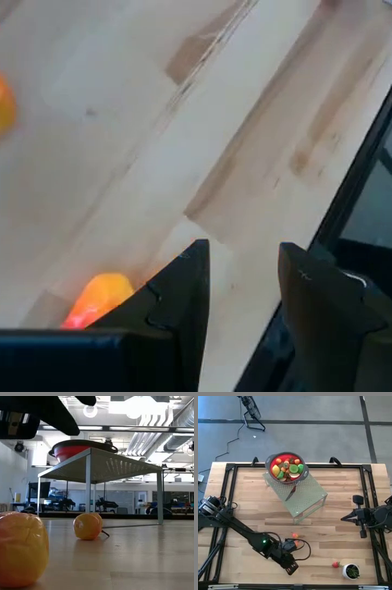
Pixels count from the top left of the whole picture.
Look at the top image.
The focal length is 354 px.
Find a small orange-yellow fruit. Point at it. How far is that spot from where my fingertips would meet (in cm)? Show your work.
Where the fingertips would meet: at (242, 260), depth ≈ 11.0 cm
Small orange-yellow fruit: at (96, 298), depth ≈ 15.8 cm
Forward = object depth - fingertip depth = 15.8 - 11.0 = 4.8 cm
Right of the fingertips ≈ -6.1 cm
Down from the fingertips ≈ 2.6 cm
Distance = sqrt(forward^2 + right^2 + down^2) = sqrt(4.8^2 + (-6.1)^2 + 2.6^2) = 8.2 cm
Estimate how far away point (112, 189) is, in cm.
18.2
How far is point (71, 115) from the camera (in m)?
0.171
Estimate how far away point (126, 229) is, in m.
0.186
